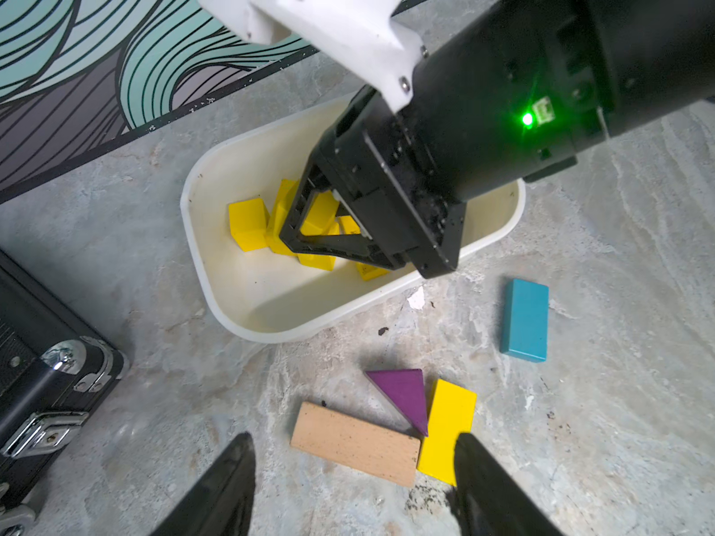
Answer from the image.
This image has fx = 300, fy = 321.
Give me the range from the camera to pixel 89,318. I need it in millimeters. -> 259 mm
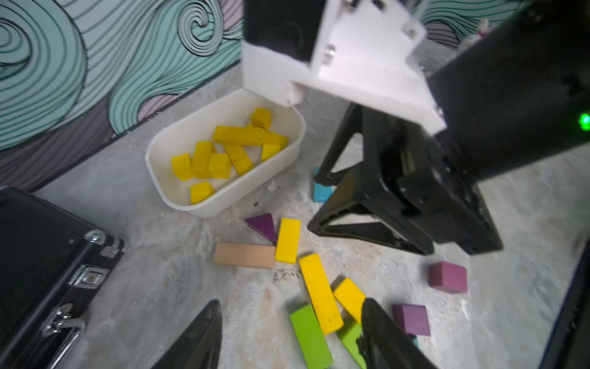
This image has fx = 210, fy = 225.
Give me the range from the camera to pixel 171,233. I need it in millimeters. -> 336 mm
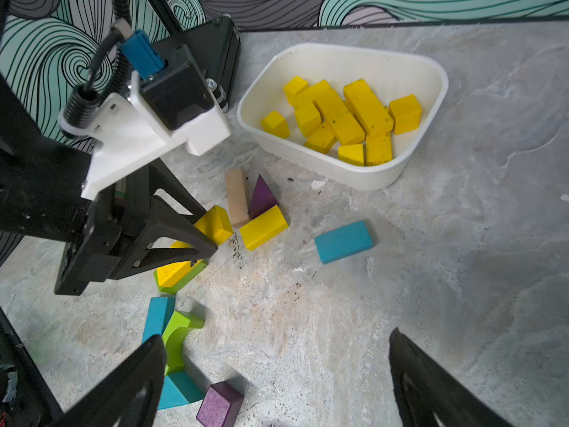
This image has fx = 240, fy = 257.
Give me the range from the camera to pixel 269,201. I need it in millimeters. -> 317 mm
